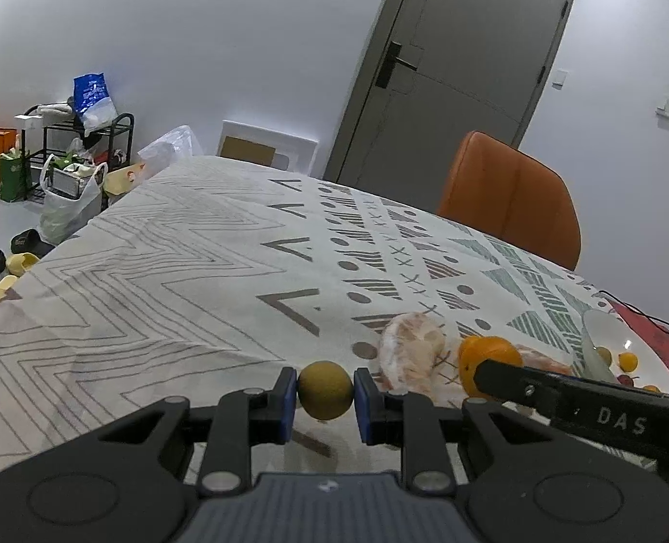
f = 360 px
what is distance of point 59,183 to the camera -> 1.190 m from the camera.
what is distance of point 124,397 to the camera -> 0.141 m from the camera.
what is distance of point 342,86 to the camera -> 1.481 m from the camera.
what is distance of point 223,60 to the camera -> 1.379 m from the camera.
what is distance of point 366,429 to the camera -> 0.098 m from the camera.
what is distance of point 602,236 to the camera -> 1.019 m from the camera.
